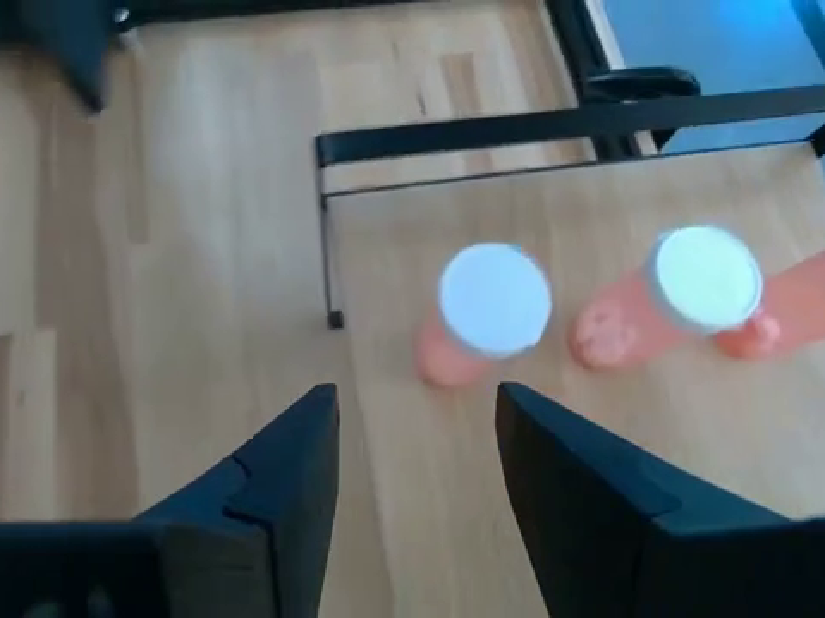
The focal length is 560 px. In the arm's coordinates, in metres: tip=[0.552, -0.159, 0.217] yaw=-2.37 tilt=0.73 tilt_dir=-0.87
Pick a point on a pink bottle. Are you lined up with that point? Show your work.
Pink bottle: pixel (488, 313)
Going straight down, the gripper lands at: (395, 449)
Error right in the image ≈ 0.017 m
Error up in the image ≈ 0.023 m
Image right, in the arm's axes = (cos(yaw), sin(yaw)) = (cos(-2.37), sin(-2.37)) = (-0.717, -0.697)
Image up, in the arm's axes = (-sin(yaw), cos(yaw)) = (0.697, -0.717)
Move = error right · image right + error up · image up = 0.017 · (-0.717, -0.697) + 0.023 · (0.697, -0.717) = (0.004, -0.028) m
Goal = tip + move = (0.552, -0.159) + (0.004, -0.028) = (0.556, -0.187) m
Distance to move = √(0.004² + (-0.028)²) = 0.028 m
Lined up (within 0.02 m)? 0.028 ≥ 0.02, so no
